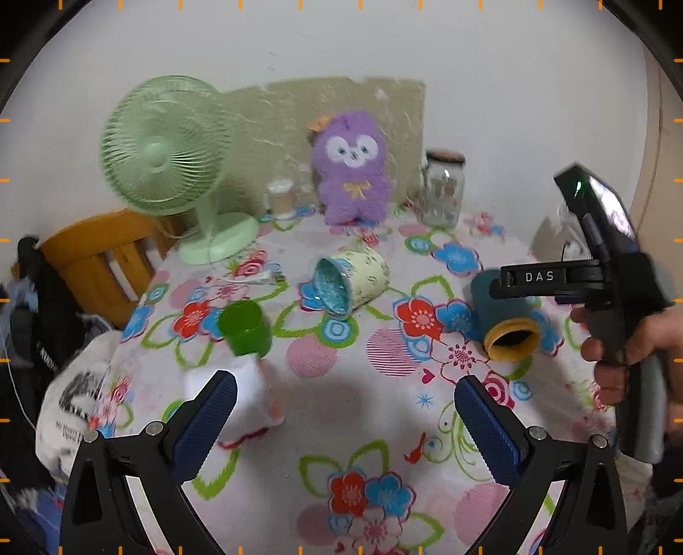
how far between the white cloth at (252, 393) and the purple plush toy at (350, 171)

38.7 centimetres

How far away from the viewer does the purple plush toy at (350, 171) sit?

42.0 centimetres

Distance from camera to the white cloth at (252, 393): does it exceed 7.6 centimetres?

yes

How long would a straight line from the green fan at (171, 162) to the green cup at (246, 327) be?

24.3 centimetres

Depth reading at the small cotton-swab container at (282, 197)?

48.3 centimetres

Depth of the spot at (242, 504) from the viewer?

15.6 centimetres

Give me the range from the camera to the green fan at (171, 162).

25.7 centimetres

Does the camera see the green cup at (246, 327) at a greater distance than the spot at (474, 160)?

no

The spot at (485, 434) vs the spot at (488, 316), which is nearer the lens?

the spot at (485, 434)

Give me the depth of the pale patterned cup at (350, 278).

26.9 centimetres

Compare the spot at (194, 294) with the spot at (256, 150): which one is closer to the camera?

the spot at (194, 294)

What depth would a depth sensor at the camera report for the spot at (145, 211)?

30.0 centimetres

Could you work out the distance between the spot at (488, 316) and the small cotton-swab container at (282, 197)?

42.3 centimetres

